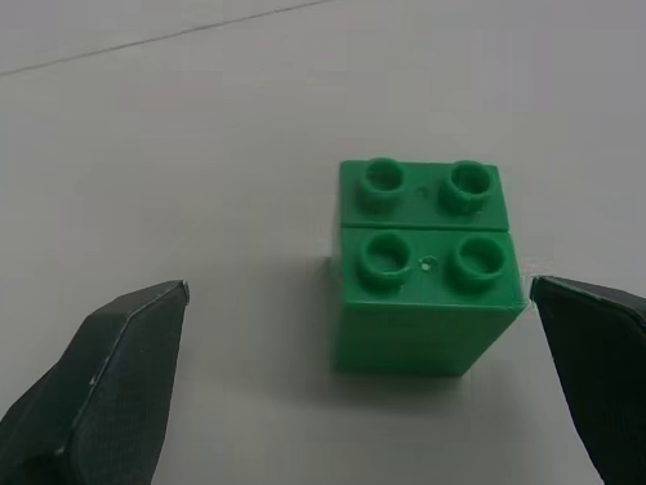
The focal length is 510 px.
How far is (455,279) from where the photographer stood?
91 millimetres

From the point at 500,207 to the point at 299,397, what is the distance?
5.7 centimetres

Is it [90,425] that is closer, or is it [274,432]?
[90,425]

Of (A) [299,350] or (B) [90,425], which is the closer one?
(B) [90,425]

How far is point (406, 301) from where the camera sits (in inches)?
3.53

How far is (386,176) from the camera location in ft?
0.346

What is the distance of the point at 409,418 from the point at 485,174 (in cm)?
5.3

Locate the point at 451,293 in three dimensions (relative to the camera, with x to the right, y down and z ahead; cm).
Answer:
(2.3, 0.9, 9.1)

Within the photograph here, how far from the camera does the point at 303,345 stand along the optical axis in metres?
0.115

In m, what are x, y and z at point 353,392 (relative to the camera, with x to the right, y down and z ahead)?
(0.007, 0.033, 0.110)

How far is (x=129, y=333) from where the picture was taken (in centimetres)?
6.9

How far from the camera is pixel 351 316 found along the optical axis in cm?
9.4

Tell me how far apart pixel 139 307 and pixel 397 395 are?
61 mm

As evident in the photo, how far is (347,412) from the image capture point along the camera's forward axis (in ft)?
0.354

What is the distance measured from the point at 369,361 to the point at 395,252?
0.028 meters

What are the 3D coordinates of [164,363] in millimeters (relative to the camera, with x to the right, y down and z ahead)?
(-26, 20, 83)

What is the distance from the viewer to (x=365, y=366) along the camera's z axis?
110 millimetres

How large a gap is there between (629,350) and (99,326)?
73 mm

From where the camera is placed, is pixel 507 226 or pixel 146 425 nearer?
pixel 146 425

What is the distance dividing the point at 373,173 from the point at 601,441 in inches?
2.43

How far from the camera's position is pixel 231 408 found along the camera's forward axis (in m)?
0.105
